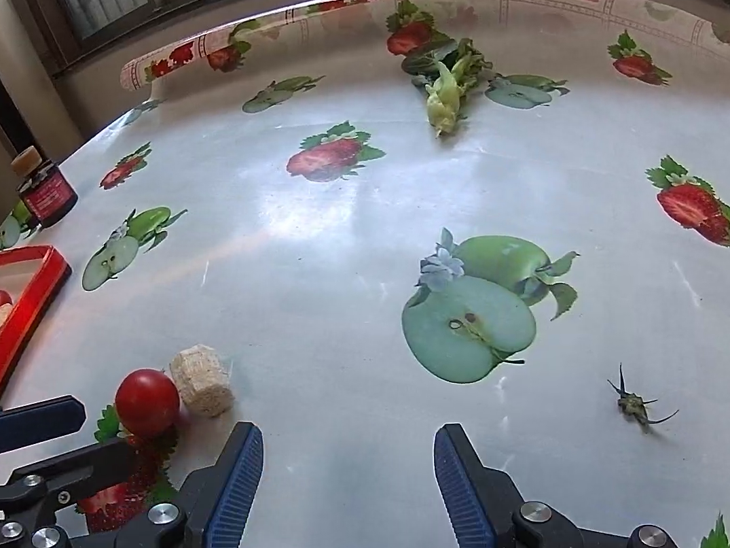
How far does the beige cork-like block extend at its longest, in m?
=> 0.033 meters
The red-rimmed tray is how far from the camera, in m?
=> 0.249 meters
Tell me which of the red label and the red cherry tomato sits nearer to the lens.
=> The red cherry tomato
